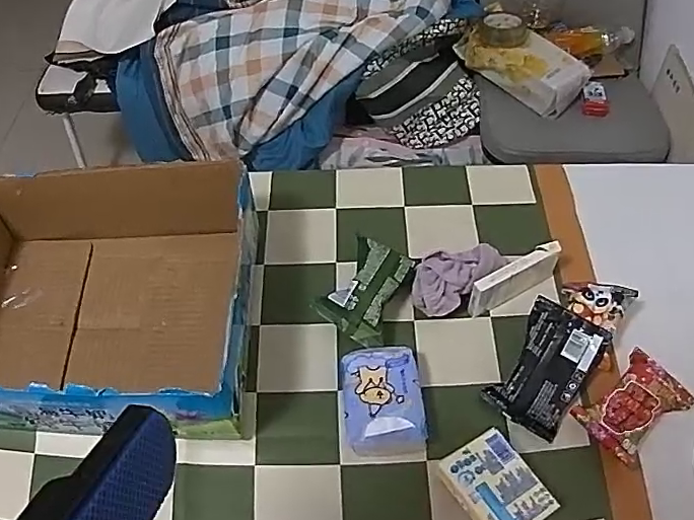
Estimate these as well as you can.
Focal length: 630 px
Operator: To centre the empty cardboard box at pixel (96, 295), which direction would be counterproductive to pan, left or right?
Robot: right
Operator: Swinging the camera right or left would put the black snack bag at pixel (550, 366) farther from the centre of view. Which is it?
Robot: left
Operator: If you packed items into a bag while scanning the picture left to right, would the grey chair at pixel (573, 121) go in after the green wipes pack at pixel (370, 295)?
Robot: yes
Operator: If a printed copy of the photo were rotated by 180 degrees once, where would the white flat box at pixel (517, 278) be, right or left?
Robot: left
